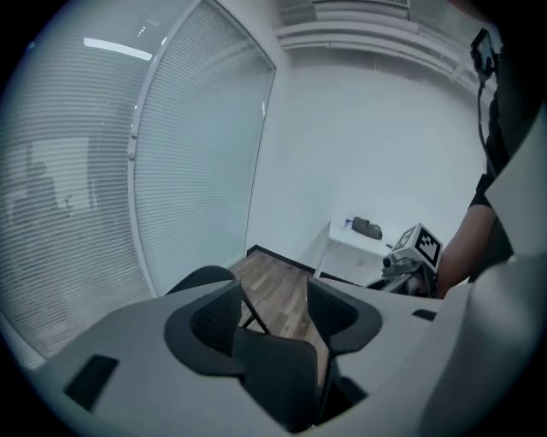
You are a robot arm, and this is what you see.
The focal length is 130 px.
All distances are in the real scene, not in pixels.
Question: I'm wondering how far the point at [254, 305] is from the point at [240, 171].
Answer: 1.28 meters

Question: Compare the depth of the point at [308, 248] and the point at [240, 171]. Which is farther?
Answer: the point at [308, 248]

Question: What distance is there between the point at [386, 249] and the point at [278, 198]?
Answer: 1.25 meters

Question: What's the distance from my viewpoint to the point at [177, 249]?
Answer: 0.80 meters

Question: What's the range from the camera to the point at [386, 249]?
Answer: 0.87 meters

